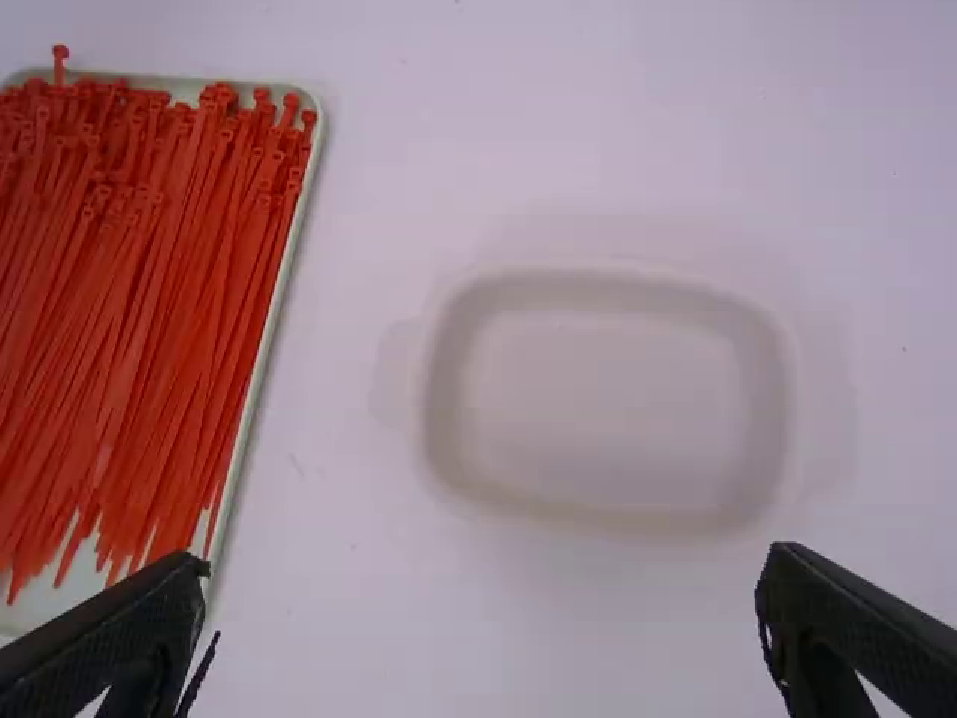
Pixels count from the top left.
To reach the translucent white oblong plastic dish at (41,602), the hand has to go left.
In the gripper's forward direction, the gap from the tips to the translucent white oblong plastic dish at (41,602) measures 7.1 in.
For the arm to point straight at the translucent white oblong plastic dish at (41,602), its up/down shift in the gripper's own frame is 8.1 in down.
